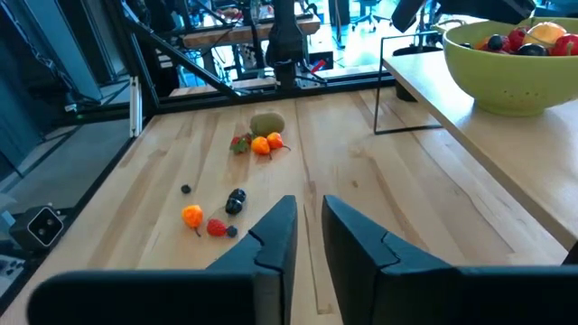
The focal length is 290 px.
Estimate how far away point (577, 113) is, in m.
0.282
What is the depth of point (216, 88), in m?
0.740
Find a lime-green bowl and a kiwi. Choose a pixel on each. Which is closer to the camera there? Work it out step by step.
Lime-green bowl: at (518, 85), depth ~ 24.6 cm
Kiwi: at (267, 122), depth ~ 58.5 cm
Depths: 24.6 < 58.5
Closer to the camera: lime-green bowl
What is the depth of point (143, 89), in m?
0.727
